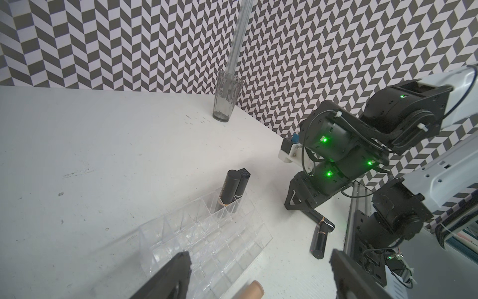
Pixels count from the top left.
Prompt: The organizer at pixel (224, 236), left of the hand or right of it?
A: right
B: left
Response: B

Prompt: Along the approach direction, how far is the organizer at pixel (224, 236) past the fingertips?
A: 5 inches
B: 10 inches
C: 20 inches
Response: A

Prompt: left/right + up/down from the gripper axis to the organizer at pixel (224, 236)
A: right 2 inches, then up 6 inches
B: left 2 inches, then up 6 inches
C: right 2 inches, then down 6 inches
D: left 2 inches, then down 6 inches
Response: D

